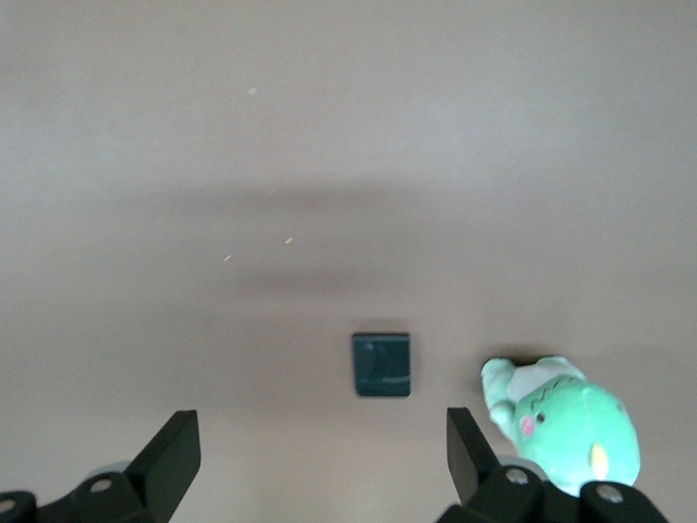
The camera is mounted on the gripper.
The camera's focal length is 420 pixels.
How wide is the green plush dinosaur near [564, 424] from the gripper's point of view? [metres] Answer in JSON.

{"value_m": 0.089}

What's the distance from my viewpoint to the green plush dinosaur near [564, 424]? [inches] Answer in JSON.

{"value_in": 14.3}

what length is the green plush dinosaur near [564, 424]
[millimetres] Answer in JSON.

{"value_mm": 188}

